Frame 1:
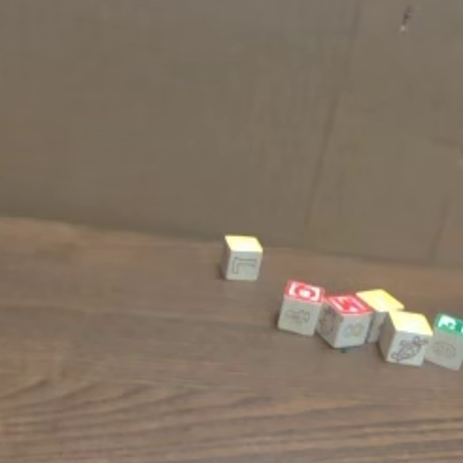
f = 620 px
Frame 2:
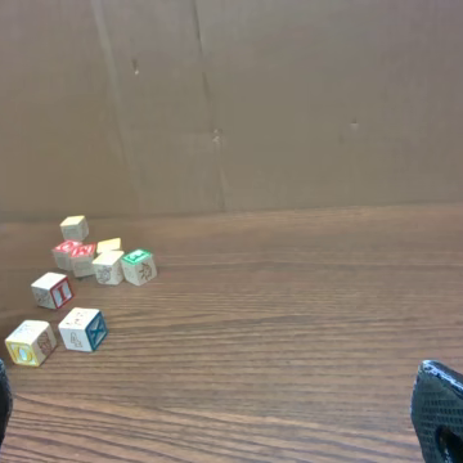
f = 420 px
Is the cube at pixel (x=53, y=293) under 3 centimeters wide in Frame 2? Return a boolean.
False

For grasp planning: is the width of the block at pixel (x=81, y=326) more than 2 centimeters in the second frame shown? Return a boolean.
True

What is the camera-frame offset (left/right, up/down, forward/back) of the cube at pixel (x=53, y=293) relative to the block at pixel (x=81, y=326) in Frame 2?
Left: 5.6 centimeters, up: 1.9 centimeters, forward: 7.9 centimeters

